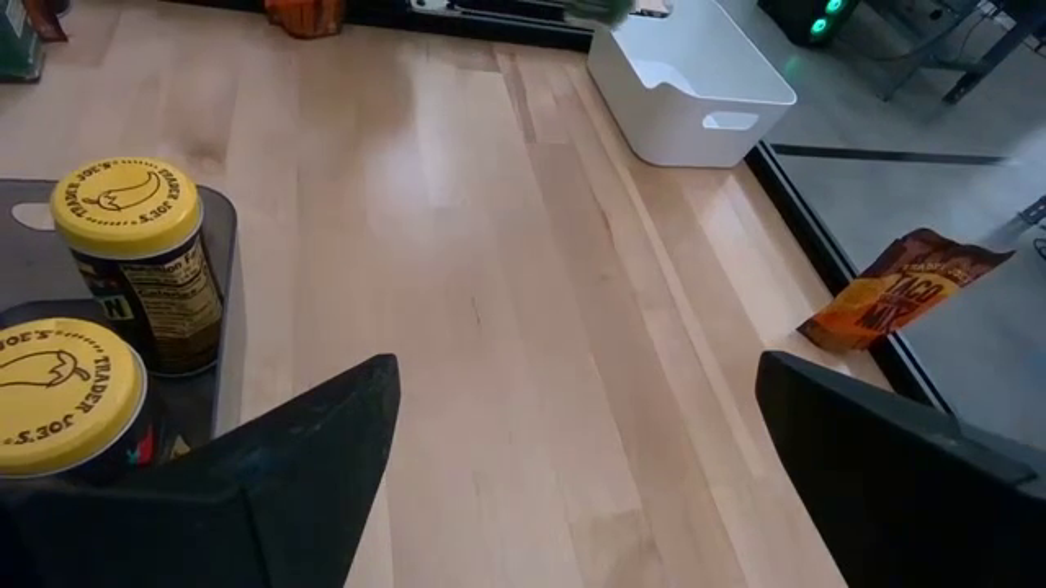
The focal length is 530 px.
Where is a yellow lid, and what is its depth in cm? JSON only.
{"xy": [71, 366], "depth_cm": 16.4}
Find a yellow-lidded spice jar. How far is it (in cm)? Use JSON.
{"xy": [125, 201], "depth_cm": 20.3}
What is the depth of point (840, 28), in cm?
324.6
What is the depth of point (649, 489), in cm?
31.2
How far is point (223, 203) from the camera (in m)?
0.257
